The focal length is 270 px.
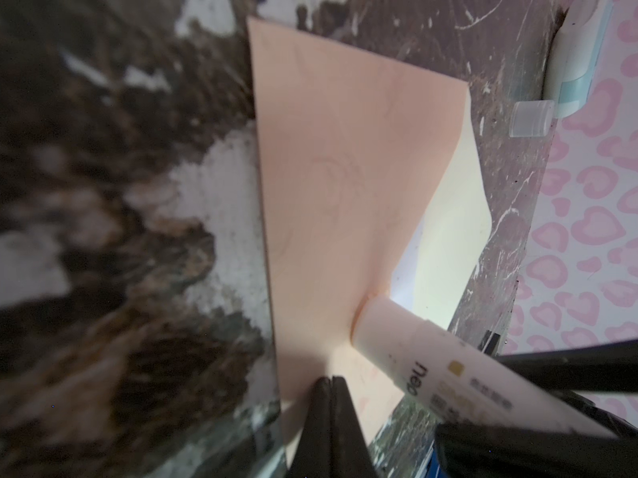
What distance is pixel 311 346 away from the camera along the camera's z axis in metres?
0.09

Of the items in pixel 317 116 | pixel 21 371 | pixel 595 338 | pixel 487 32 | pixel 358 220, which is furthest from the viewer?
pixel 595 338

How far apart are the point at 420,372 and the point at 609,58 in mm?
692

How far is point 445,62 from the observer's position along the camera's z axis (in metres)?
0.11

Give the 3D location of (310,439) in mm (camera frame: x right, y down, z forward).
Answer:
(-2, 46, 66)

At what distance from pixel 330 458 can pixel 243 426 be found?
0.03m

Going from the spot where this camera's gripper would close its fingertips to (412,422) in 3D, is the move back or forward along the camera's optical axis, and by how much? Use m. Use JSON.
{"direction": "forward", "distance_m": 0.105}

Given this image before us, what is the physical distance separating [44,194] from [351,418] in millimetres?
76

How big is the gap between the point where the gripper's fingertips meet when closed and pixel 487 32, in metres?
0.18

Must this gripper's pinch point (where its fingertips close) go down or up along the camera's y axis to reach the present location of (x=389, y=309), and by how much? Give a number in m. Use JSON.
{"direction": "up", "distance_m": 0.026}

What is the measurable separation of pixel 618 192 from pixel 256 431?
2.345 ft

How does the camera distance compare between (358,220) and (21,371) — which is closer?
(21,371)

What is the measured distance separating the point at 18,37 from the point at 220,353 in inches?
2.27

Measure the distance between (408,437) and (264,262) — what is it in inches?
8.12

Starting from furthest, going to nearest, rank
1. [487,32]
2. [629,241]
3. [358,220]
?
[629,241] > [487,32] > [358,220]

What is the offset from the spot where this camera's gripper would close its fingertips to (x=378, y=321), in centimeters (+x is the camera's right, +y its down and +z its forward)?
(1.9, -2.3, 0.2)

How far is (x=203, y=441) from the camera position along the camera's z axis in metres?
0.07

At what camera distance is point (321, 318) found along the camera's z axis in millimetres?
86

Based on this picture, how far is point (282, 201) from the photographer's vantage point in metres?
0.07

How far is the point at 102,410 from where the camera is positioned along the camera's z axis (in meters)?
0.05

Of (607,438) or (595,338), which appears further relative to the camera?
(595,338)

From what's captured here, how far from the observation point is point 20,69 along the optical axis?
0.03 metres

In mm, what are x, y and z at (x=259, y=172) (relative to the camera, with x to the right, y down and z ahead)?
(-13, -14, 59)

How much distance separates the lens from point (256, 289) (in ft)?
0.22

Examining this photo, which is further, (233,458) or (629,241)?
(629,241)

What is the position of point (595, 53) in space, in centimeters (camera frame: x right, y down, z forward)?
(26.8, -16.8, 24.8)

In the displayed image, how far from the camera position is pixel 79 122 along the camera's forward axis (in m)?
0.04
